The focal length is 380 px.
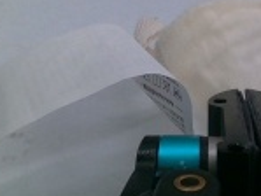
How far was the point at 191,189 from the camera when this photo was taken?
6.9 centimetres

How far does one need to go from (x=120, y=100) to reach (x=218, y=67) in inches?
1.64

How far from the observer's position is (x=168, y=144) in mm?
86

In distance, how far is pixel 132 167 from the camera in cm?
13.7

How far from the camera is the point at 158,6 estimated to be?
182mm

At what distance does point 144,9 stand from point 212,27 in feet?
0.117

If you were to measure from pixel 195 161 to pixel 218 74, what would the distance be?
0.246ft

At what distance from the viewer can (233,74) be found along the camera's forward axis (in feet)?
0.494

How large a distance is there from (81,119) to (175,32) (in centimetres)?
5.5

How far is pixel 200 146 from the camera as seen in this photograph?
0.084 metres

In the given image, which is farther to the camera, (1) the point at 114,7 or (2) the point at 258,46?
(1) the point at 114,7

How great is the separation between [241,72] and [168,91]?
4.9 cm

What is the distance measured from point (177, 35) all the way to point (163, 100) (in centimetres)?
4.6

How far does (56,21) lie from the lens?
177 millimetres

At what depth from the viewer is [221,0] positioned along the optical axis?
175 mm

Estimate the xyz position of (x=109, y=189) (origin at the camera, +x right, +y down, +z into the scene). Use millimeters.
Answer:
(-7, 31, 133)

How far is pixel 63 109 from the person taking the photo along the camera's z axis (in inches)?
5.95

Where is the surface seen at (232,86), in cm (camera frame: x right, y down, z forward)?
(4.0, -0.5, 14.6)

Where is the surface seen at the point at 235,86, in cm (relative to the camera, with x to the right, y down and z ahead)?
(4.2, -0.5, 14.7)
